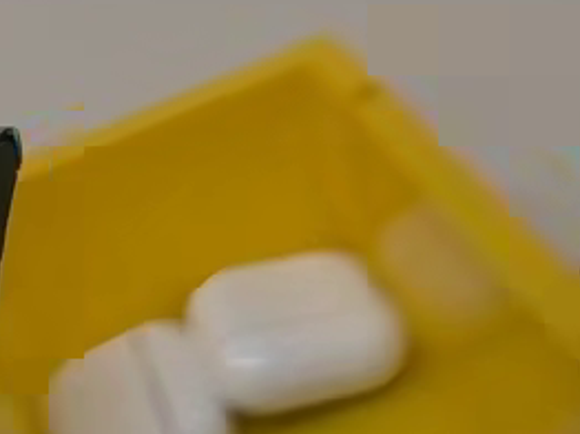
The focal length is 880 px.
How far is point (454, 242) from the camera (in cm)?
17.4
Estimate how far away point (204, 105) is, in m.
0.219
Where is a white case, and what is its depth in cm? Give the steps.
Pixel: (297, 331)
Endpoints: (200, 353), (390, 308)
Size in pixels = √((390 − 200)² + (353 − 308)²) = 195 px
Physical size ≈ 4.8 cm
Depth = focal length × physical size ÷ size in pixels = 880 × 4.8 ÷ 195 = 21.7 cm
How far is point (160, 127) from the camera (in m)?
0.218
